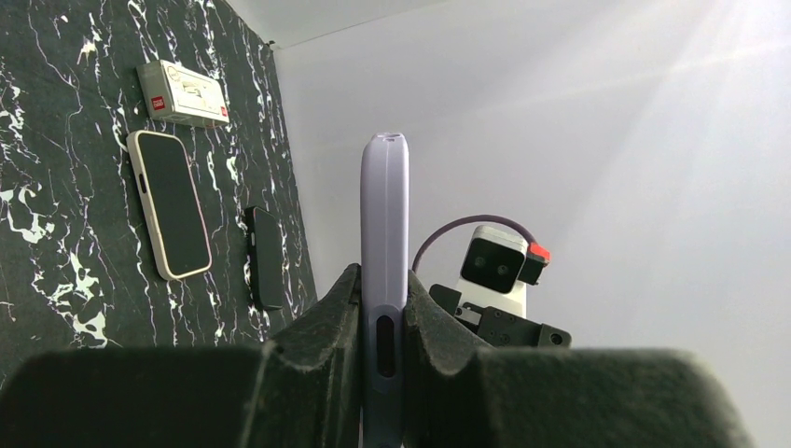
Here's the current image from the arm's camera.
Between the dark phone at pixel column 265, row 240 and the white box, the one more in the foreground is the white box.
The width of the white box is 6.2 centimetres.
